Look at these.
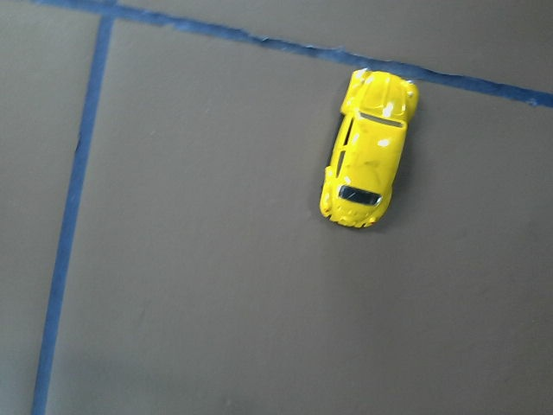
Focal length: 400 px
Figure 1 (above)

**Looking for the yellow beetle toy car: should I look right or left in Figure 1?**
Right

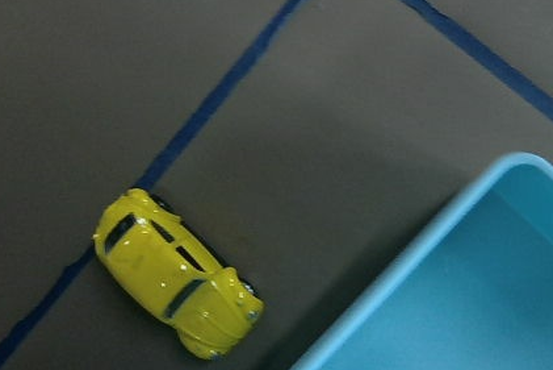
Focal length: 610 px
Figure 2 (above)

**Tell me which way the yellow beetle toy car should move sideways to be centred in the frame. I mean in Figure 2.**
Right

